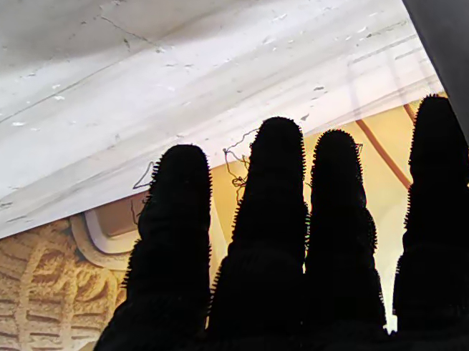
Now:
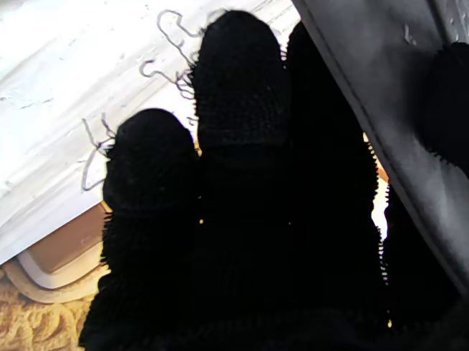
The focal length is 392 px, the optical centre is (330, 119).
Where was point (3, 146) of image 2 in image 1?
[133, 99]
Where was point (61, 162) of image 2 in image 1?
[164, 131]
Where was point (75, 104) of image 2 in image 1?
[205, 77]
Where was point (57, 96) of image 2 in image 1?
[197, 64]
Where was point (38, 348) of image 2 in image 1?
[77, 307]
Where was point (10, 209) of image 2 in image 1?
[104, 164]
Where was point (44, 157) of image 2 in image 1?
[155, 121]
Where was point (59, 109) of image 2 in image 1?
[191, 76]
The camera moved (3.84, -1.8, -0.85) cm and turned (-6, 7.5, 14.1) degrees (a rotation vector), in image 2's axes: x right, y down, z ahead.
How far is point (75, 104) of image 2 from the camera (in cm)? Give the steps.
Match in image 1: (205, 77)
Lens distortion: small
Corrected for the turn = (205, 77) rotated by (6, -7.5, -14.1) degrees = (132, 73)
Shift in x = 132 - 75 = 57 px
Pixels from centre = 132 - 330 = -198 px
Depth = (focal length × move right - pixels from centre × move ahead) / shift = (392 × 3.84 - (-198) × (-0.85)) / 57 = (1505.28 - 168.3) / 57 = 1336.98 / 57 = 23.5 cm
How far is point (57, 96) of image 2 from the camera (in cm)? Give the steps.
Match in image 1: (197, 64)
Lens distortion: small
Corrected for the turn = (197, 64) rotated by (6, -7.5, -14.1) degrees = (119, 61)
Shift in x = 119 - 57 = 62 px
Pixels from centre = 119 - 330 = -211 px
Depth = (focal length × move right - pixels from centre × move ahead) / shift = (392 × 3.84 - (-211) × (-0.85)) / 62 = (1505.28 - 179.35) / 62 = 1325.93 / 62 = 21.4 cm
